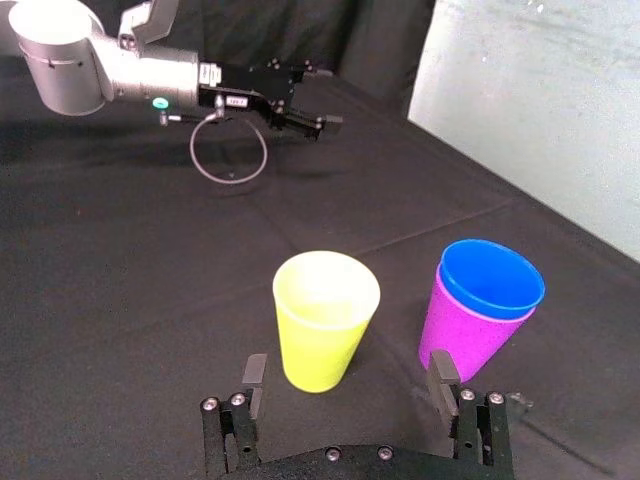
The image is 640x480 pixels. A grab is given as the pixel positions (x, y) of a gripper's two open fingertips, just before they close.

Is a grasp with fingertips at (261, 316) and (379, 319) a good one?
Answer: Yes

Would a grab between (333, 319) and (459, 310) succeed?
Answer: No

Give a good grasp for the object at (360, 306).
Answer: [[256, 307], [386, 331]]

